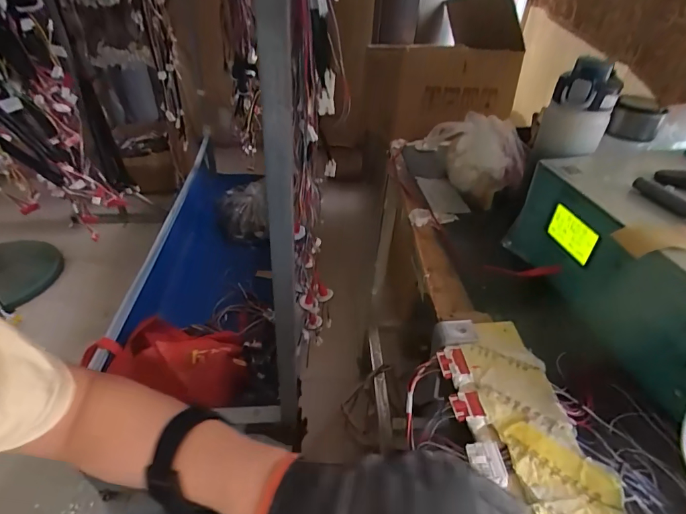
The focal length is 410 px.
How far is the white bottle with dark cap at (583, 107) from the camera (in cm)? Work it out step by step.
Edge pixels: (598, 57), (559, 157)
True size ≈ 13.3 cm
Apparent size = √((598 − 559)² + (157 − 57)²) = 107 px
Depth = focal length × true size ÷ apparent size = 410 × 13.3 ÷ 107 = 51.0 cm
